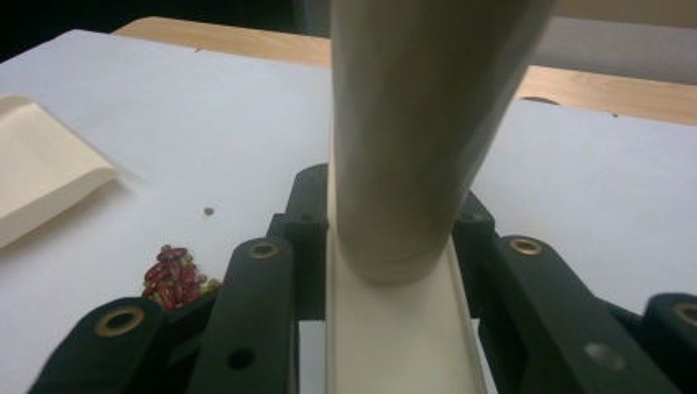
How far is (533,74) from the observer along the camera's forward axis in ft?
1.160

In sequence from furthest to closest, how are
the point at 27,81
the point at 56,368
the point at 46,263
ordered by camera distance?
the point at 27,81 > the point at 46,263 > the point at 56,368

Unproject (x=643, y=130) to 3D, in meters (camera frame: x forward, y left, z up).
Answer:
(0.257, -0.214, 0.048)

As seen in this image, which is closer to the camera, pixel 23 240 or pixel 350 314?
pixel 350 314

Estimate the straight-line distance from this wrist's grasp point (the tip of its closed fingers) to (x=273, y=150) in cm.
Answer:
17.2

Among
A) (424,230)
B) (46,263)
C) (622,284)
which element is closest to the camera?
(424,230)

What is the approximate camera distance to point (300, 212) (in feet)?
0.284

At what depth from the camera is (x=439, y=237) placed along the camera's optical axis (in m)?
0.074

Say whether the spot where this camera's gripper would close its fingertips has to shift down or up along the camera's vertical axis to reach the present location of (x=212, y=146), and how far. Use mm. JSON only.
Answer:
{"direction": "up", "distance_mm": 45}

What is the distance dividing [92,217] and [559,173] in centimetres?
30.6

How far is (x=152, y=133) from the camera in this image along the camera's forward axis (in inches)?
11.40

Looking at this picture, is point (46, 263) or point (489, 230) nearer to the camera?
point (489, 230)

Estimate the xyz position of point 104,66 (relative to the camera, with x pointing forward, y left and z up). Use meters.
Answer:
(0.379, 0.260, 0.139)

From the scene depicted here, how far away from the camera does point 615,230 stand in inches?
7.89

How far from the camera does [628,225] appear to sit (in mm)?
202

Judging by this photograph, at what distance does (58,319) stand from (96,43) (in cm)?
37.1

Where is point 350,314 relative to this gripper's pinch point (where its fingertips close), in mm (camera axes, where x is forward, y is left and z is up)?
(-38, 8, -18)

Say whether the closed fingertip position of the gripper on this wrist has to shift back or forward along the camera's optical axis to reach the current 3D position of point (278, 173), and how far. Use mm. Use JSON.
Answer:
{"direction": "forward", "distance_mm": 136}

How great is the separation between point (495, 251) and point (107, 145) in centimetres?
30.9

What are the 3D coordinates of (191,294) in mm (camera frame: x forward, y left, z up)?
(186, 82, -51)

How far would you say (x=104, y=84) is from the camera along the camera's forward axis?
351mm

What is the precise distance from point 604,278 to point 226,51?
1.418ft

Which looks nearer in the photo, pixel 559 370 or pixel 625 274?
pixel 559 370

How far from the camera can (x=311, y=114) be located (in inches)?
11.62

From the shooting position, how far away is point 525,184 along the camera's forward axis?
228 millimetres

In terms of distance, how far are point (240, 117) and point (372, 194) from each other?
259mm

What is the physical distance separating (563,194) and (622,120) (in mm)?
102
